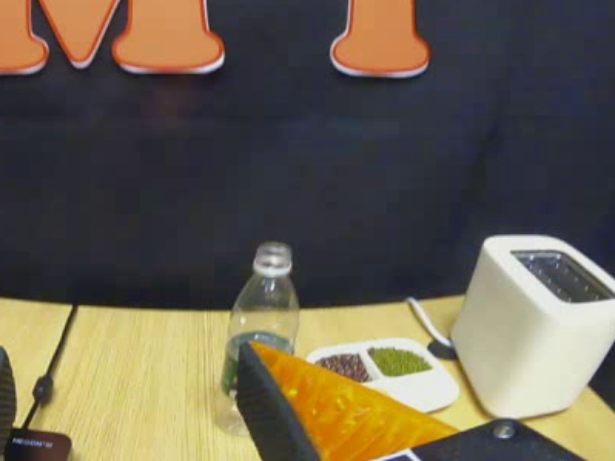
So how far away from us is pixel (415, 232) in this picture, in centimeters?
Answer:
81
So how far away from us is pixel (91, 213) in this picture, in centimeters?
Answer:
67
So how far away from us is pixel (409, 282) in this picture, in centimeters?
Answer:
84
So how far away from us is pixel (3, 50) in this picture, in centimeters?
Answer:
54
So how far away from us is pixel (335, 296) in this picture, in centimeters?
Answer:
82
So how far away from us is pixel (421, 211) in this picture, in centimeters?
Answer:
79
